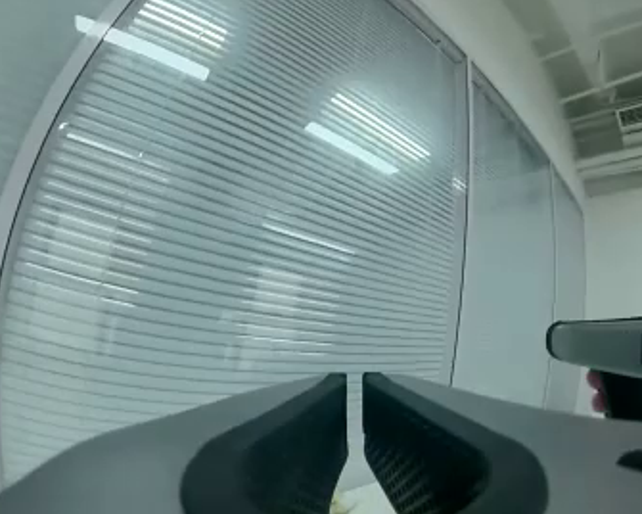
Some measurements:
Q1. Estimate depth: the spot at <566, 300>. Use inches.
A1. Approx. 61.9 in

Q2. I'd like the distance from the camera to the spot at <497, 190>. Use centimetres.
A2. Approx. 105.7 cm

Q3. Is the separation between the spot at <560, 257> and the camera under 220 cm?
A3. Yes

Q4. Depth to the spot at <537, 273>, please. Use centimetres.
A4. Approx. 126.4 cm

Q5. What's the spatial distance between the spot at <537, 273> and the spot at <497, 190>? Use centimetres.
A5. Approx. 57.6 cm

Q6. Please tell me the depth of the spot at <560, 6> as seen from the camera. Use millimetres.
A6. Approx. 1224 mm

